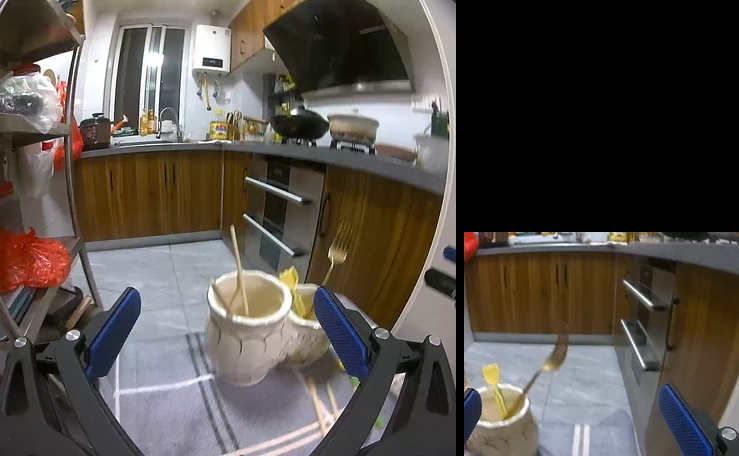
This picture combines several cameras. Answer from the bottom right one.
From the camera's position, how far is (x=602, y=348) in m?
1.763

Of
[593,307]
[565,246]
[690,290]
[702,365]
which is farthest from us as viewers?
[593,307]

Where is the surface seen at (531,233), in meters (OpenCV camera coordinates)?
(-0.665, -1.086, 1.901)

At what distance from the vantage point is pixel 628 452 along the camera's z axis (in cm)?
29.6

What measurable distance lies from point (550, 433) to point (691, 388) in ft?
1.050

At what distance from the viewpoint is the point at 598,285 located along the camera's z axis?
1592 millimetres

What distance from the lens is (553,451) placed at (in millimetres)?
286

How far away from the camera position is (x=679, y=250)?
0.447 m

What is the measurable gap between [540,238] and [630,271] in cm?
121.0

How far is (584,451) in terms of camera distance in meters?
0.293

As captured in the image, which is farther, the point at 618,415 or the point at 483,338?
the point at 483,338

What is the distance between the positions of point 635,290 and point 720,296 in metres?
0.515

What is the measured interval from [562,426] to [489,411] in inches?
4.81

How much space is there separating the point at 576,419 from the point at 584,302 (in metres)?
0.902

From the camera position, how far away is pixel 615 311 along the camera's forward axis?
5.495 feet

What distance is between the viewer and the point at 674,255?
48.4 cm

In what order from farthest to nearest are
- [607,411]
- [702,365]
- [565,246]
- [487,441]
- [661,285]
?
[565,246]
[607,411]
[661,285]
[702,365]
[487,441]

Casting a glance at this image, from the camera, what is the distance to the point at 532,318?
5.427ft

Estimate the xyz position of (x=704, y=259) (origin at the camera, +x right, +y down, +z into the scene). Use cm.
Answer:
(19.2, -14.5, 35.0)

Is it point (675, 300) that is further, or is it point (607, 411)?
point (607, 411)

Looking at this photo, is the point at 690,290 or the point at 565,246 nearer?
the point at 690,290

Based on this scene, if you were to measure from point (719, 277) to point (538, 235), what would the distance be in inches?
77.22

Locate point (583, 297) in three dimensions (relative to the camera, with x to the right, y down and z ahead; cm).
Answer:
(-13.0, -34.4, 162.0)
